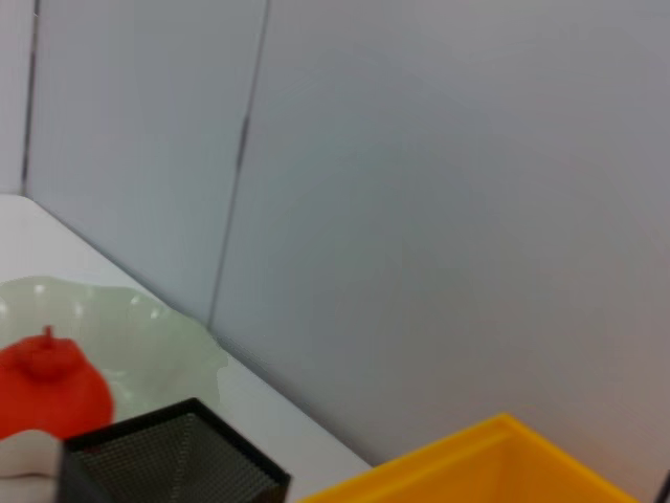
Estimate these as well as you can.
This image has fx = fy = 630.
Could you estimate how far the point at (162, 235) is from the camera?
From the lens, the point at (162, 235) is about 659 mm away.
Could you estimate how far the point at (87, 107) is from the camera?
From the lens, the point at (87, 107) is about 731 mm away.
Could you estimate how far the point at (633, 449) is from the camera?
From the lens, the point at (633, 449) is about 364 mm away.
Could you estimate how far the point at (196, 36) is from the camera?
From the lens, the point at (196, 36) is about 590 mm away.
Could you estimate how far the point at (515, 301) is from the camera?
From the lens, the point at (515, 301) is about 405 mm away.
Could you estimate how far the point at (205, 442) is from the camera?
From the lens, the point at (205, 442) is about 316 mm away.
